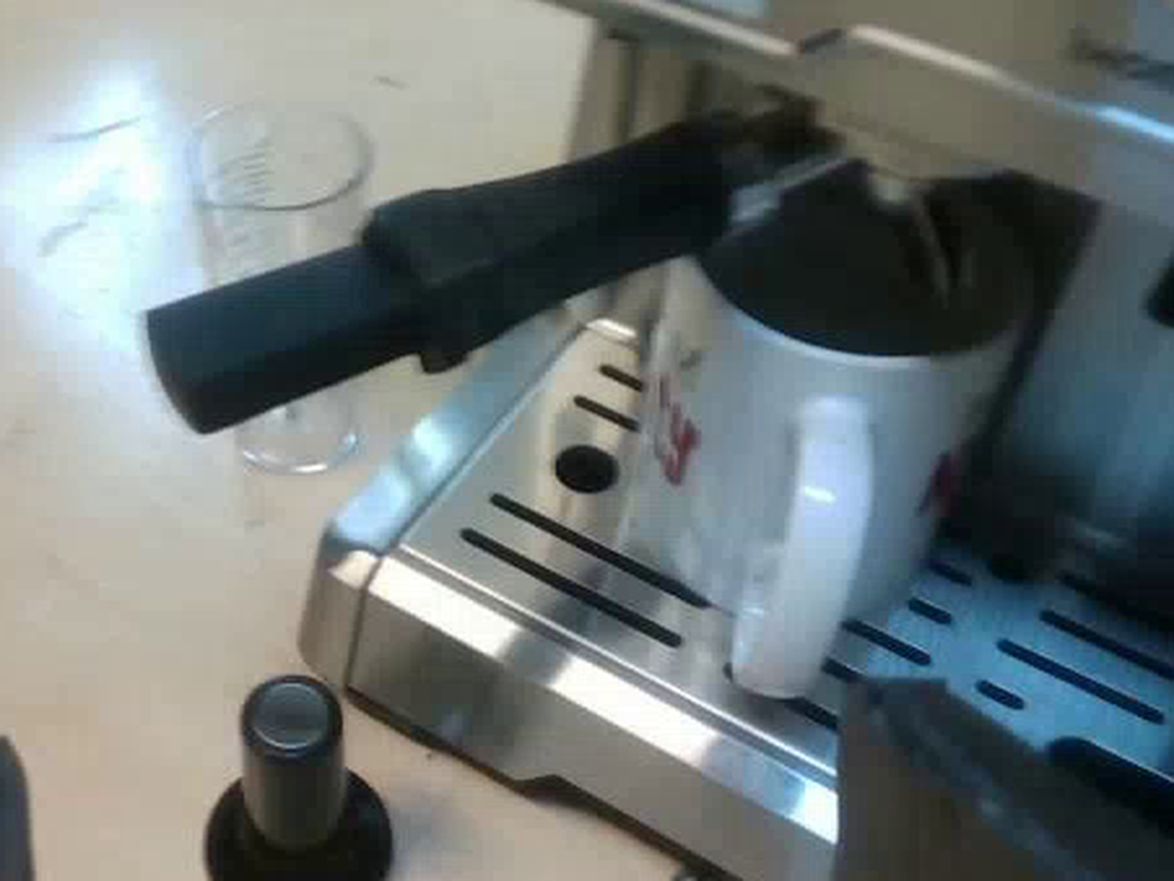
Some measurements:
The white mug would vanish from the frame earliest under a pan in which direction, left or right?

left

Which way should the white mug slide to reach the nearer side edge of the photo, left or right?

right

